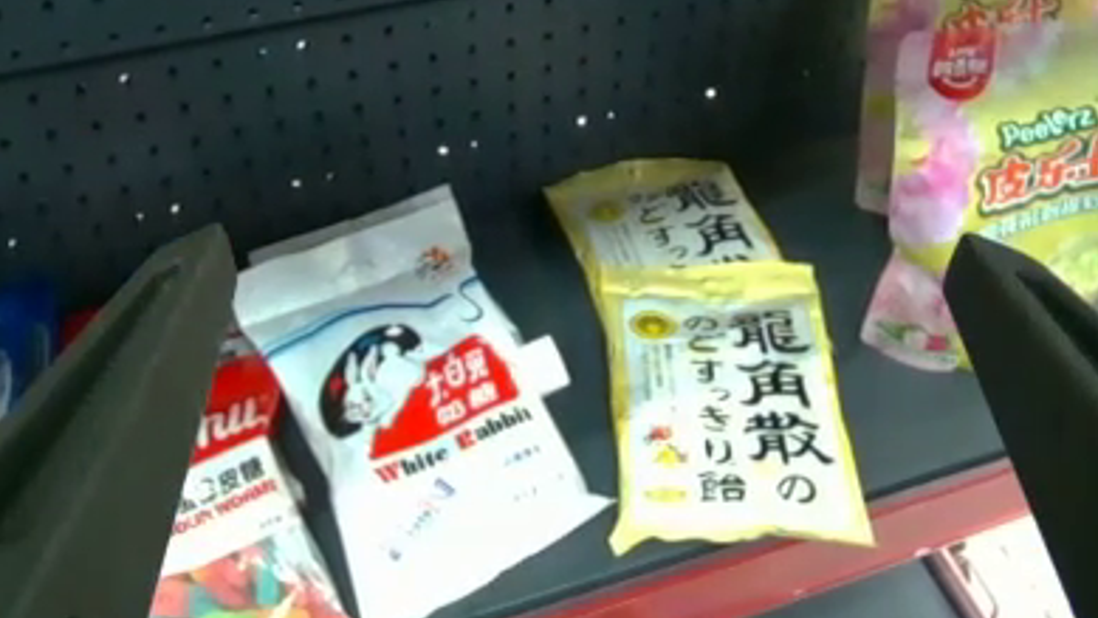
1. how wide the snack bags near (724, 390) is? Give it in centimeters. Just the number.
12.1
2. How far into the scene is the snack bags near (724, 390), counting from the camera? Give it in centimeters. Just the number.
51.7
